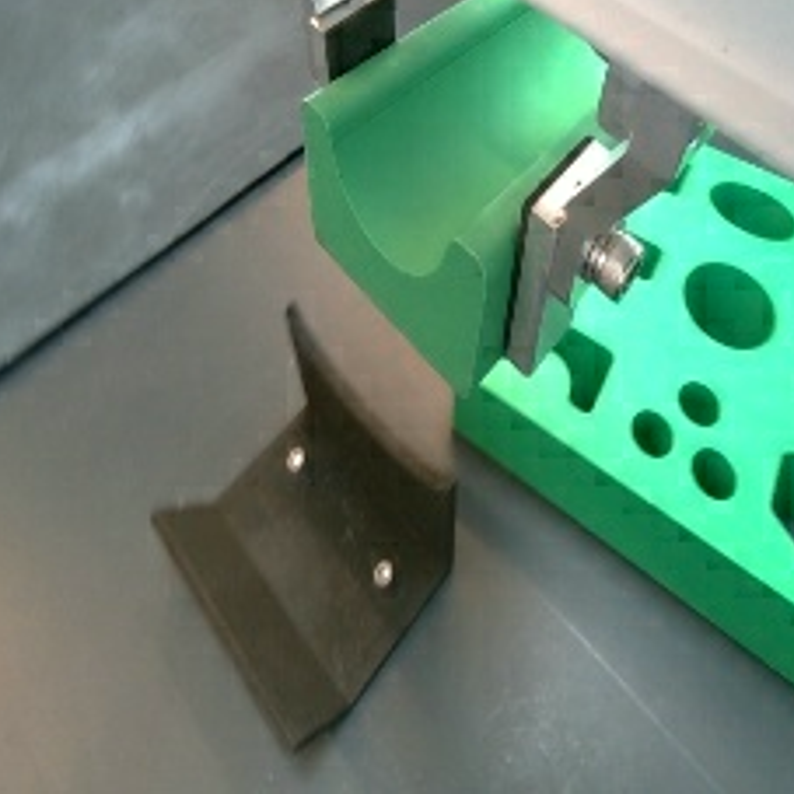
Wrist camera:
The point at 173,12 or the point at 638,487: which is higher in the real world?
The point at 173,12
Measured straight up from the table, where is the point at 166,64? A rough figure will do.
About 7 centimeters
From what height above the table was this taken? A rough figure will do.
About 29 centimeters
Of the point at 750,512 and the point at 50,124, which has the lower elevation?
The point at 750,512
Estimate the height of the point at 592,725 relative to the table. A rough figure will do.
About 0 centimeters
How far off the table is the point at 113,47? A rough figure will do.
About 9 centimeters
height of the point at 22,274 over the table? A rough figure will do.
About 3 centimeters
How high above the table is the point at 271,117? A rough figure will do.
About 3 centimeters
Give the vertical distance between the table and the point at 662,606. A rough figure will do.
About 0 centimeters
